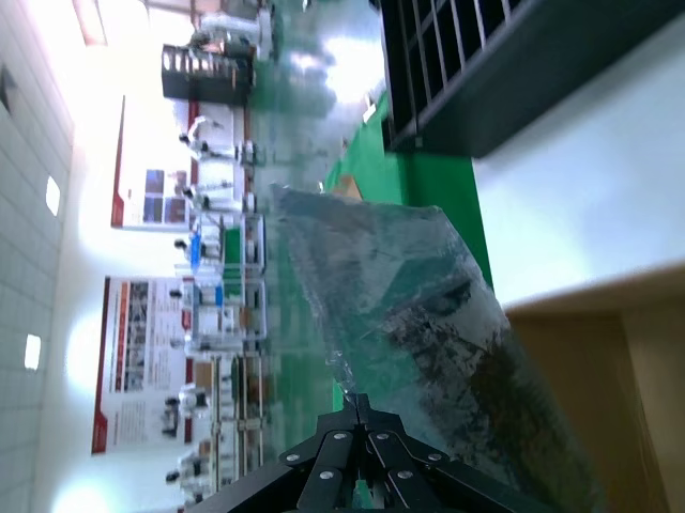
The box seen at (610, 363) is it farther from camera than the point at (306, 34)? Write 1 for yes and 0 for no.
0

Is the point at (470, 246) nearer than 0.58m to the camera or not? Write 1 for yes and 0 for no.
0

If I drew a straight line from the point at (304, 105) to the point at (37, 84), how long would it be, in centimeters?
about 416.8cm

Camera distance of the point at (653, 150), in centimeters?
about 40.5cm

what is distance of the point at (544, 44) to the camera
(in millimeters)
about 406mm

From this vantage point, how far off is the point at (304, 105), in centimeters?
about 468.1cm

